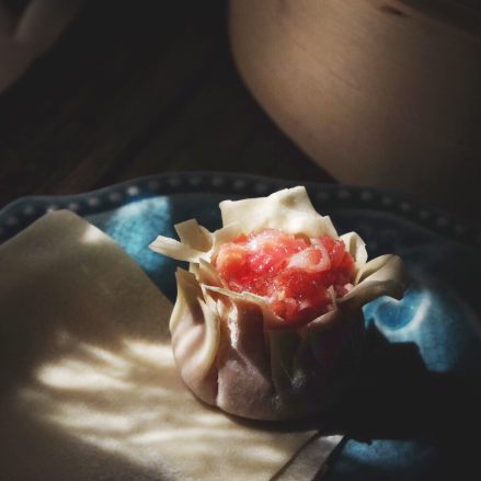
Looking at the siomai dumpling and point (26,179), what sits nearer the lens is the siomai dumpling.
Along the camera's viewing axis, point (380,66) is 29 cm out.
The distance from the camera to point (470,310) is 26 cm.
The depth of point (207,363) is 24 cm.
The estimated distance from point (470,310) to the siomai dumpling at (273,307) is 5 cm.
